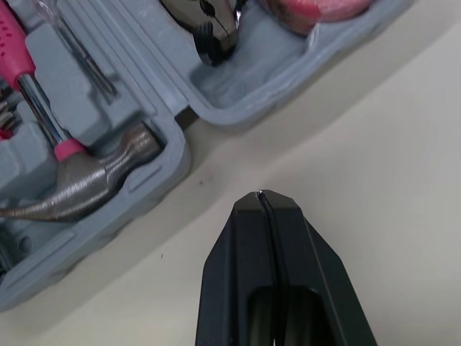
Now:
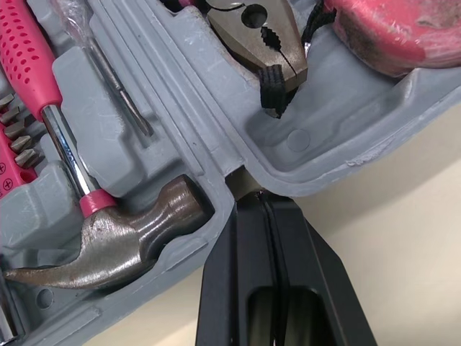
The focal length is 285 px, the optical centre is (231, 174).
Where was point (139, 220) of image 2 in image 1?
[106, 159]
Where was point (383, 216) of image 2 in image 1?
[307, 146]
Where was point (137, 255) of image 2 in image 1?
[105, 185]
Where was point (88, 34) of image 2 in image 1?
[56, 14]
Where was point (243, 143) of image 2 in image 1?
[189, 90]
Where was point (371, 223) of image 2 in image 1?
[298, 152]
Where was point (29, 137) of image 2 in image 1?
[7, 104]
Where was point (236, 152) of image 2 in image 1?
[183, 96]
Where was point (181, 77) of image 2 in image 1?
[137, 42]
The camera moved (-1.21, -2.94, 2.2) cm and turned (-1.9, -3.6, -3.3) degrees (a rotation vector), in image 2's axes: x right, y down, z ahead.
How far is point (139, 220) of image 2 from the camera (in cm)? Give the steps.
Match in image 1: (106, 159)
Lens distortion: small
With the camera's turn undone = (106, 159) rotated by (1.9, 3.6, 3.3) degrees = (128, 143)
Shift in y = 143 − 220 = -77 px
Pixels from centre = 143 − 174 = -31 px
Depth = (focal length × move down − pixels from centre × move ahead) ÷ shift = (285 × (-2.94) − (-31) × 2.2) ÷ (-77) = (-837.9 − (-68.2)) ÷ (-77) = -769.7 ÷ (-77) = 10.0 cm
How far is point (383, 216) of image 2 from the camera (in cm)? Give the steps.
Match in image 1: (307, 146)
Lens distortion: small
With the camera's turn undone = (307, 146) rotated by (1.9, 3.6, 3.3) degrees = (329, 141)
Shift in y = 141 − 216 = -75 px
Pixels from centre = 141 − 174 = -33 px
Depth = (focal length × move down − pixels from centre × move ahead) ÷ shift = (285 × (-2.94) − (-33) × 2.2) ÷ (-75) = (-837.9 − (-72.6)) ÷ (-75) = -765.3 ÷ (-75) = 10.2 cm
